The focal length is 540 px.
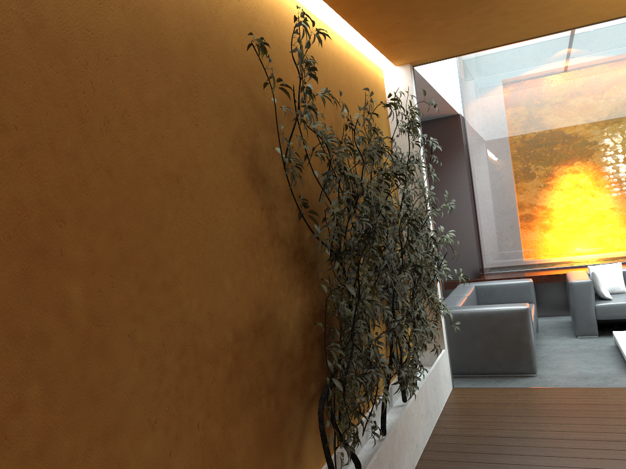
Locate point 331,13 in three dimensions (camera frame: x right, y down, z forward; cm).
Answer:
(31, -362, 888)

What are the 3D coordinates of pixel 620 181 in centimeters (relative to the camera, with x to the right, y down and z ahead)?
(425, -73, 749)

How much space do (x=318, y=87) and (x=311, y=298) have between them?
4.44 feet

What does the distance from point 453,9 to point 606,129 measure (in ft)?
16.2

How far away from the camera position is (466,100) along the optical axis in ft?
26.9

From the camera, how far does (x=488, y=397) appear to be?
4.65 meters

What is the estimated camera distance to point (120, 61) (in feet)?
5.77

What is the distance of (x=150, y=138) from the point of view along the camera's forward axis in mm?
1850

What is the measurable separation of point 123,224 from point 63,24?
60 cm

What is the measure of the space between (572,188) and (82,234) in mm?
7591

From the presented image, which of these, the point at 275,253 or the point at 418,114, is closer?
the point at 275,253

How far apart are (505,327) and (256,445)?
351cm

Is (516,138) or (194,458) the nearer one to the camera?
(194,458)

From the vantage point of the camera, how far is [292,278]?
9.01ft

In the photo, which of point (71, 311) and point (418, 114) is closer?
point (71, 311)

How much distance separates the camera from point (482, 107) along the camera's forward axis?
813 cm

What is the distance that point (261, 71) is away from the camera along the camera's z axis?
8.81 feet

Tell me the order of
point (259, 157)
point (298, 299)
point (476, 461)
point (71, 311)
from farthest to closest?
point (476, 461) > point (298, 299) > point (259, 157) > point (71, 311)

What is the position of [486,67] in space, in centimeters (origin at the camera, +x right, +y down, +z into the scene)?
(258, -249, 807)

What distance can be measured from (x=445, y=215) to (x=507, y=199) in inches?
38.6

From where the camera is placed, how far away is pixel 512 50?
26.0ft

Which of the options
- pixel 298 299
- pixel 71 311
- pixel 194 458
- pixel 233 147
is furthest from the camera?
pixel 298 299

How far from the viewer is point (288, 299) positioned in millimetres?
2675
